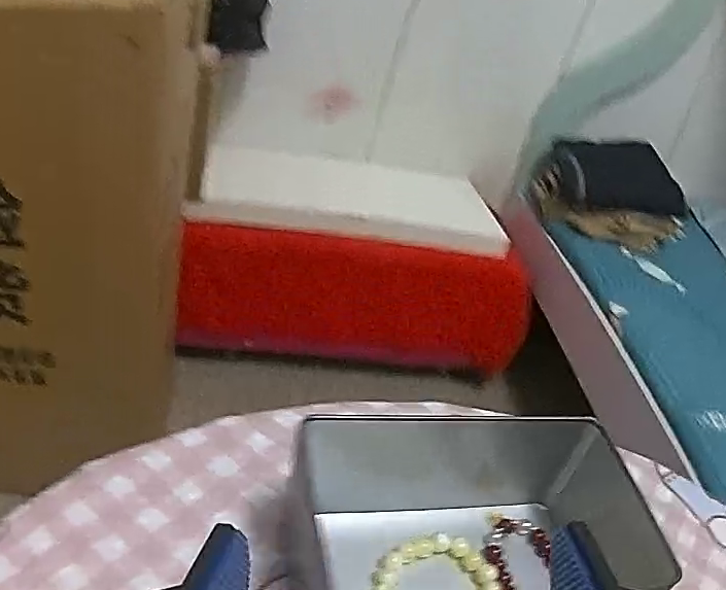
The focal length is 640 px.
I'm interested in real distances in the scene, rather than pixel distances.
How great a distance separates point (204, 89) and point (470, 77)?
66.7 cm

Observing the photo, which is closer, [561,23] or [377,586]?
[377,586]

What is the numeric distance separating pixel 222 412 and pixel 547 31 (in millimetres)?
1142

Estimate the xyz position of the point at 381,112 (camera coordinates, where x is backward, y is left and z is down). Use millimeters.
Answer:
(-1480, -40, -436)

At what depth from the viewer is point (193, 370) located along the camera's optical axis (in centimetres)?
136.8

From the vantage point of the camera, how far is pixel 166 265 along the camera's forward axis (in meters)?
0.942

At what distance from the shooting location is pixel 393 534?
286 millimetres

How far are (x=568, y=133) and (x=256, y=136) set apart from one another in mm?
763

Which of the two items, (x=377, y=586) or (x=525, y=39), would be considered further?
(x=525, y=39)

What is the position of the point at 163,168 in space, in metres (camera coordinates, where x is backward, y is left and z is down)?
(-0.781, 0.255, -0.166)

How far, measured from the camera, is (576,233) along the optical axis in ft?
4.520

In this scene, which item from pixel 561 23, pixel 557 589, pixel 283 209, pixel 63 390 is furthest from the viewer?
pixel 561 23

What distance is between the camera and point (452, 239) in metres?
1.324

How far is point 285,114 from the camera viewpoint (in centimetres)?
145.4

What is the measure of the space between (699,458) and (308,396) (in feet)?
2.721

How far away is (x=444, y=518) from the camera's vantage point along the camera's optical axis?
0.300 meters

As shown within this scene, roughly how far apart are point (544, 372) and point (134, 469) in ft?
4.874

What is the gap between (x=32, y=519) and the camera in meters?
0.248

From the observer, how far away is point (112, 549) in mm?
248

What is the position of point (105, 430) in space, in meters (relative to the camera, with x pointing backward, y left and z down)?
(-0.948, 0.416, 0.207)

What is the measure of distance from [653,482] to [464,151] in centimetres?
129.8

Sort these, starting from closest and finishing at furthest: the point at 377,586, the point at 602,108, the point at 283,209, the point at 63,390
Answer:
the point at 377,586
the point at 63,390
the point at 283,209
the point at 602,108

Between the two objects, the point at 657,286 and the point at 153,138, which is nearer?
the point at 153,138
